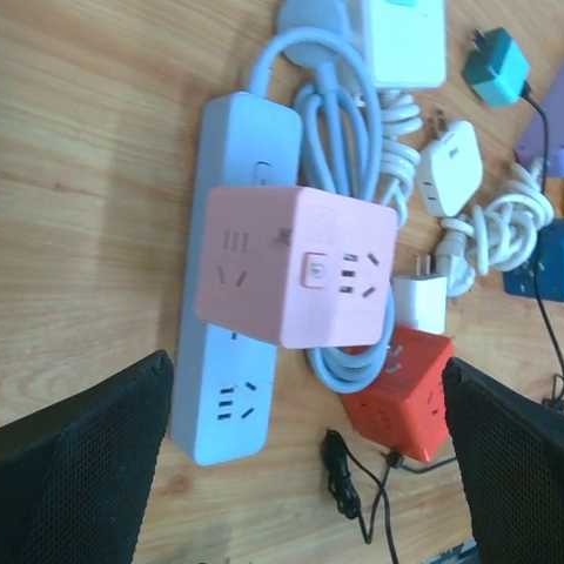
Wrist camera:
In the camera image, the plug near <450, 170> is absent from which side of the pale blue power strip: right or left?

left

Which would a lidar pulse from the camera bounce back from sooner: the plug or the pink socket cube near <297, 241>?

the pink socket cube

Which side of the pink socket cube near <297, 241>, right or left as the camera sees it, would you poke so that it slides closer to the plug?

left

